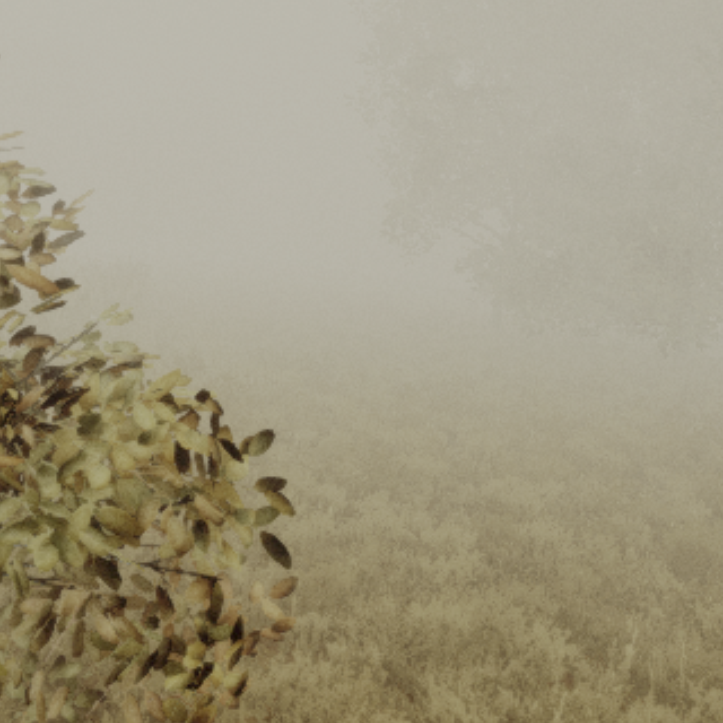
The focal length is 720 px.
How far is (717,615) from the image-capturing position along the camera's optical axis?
703 cm

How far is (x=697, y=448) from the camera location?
13898 millimetres

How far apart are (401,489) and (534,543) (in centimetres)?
194

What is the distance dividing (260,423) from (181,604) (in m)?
8.58

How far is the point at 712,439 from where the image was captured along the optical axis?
46.9 feet

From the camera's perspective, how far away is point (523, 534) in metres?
8.37

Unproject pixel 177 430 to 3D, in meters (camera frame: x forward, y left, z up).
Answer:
(2.91, 0.74, -0.26)

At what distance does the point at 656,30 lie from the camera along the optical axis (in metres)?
23.8

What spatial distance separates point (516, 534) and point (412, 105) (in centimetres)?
1906

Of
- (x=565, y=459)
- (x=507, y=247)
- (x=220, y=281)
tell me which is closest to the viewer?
(x=565, y=459)

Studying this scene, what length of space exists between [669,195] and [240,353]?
1627 centimetres

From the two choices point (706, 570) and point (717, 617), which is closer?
point (717, 617)

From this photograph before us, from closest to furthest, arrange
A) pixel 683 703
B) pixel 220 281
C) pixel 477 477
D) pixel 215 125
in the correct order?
pixel 683 703 → pixel 477 477 → pixel 220 281 → pixel 215 125

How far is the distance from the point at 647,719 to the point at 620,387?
51.6 feet

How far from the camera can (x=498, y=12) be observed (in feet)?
83.5

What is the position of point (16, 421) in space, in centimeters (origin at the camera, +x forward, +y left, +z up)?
(280, 135, -22)

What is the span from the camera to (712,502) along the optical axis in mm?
10952

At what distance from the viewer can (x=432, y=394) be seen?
16570 mm

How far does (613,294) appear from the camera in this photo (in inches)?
1097

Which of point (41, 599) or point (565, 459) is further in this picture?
point (565, 459)

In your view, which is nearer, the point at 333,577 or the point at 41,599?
the point at 41,599

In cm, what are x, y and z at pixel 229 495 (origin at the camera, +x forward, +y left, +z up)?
(312, 56, -54)
